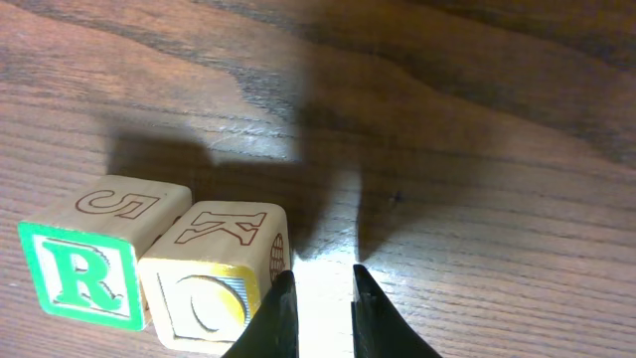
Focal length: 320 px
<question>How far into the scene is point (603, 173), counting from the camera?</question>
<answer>8 cm or so.</answer>
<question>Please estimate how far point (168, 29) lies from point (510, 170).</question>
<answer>My estimate is 10 cm.</answer>
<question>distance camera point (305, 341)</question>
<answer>Roughly 12 cm.</answer>
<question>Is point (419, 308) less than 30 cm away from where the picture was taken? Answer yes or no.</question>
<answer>yes</answer>
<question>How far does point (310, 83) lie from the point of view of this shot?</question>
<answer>Approximately 8 cm.</answer>
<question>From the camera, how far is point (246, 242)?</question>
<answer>It's roughly 8 cm from the lens.</answer>
